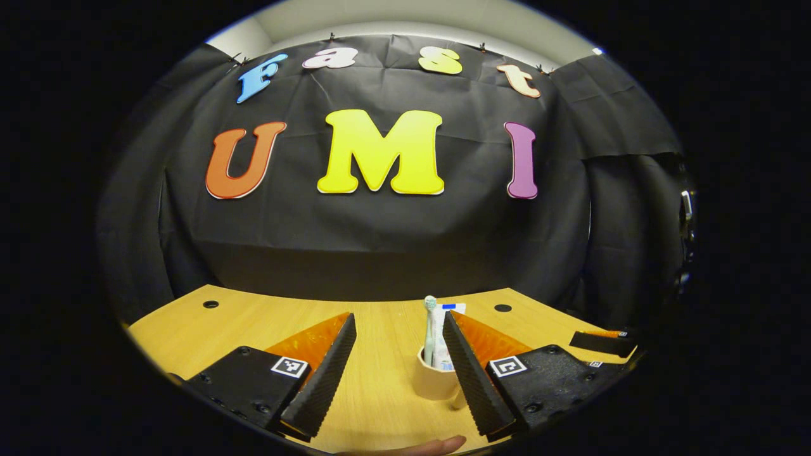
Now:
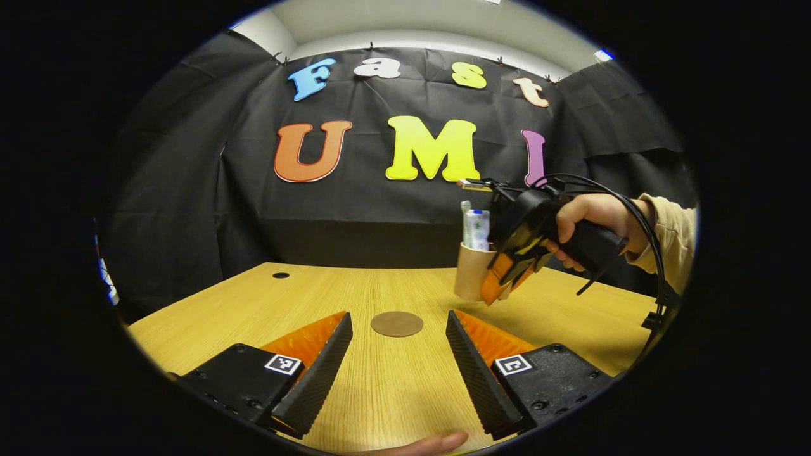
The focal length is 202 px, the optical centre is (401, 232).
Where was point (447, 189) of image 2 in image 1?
[397, 205]
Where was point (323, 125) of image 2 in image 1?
[256, 129]
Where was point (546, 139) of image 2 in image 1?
[537, 134]
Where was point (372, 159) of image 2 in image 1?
[304, 167]
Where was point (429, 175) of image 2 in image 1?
[373, 185]
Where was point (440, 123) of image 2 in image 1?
[393, 115]
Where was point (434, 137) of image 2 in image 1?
[383, 134]
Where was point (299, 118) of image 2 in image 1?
[236, 123]
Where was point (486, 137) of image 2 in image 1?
[457, 133]
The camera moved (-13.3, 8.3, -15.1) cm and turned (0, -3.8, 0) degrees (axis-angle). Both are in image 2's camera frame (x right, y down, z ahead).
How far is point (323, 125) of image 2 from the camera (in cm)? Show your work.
In image 1: (256, 129)
Lens distortion: too large to triangulate
Depth by eye ≈ 60.8 cm
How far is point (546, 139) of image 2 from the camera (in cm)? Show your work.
In image 1: (537, 134)
Lens distortion: too large to triangulate
Depth by eye ≈ 65.0 cm
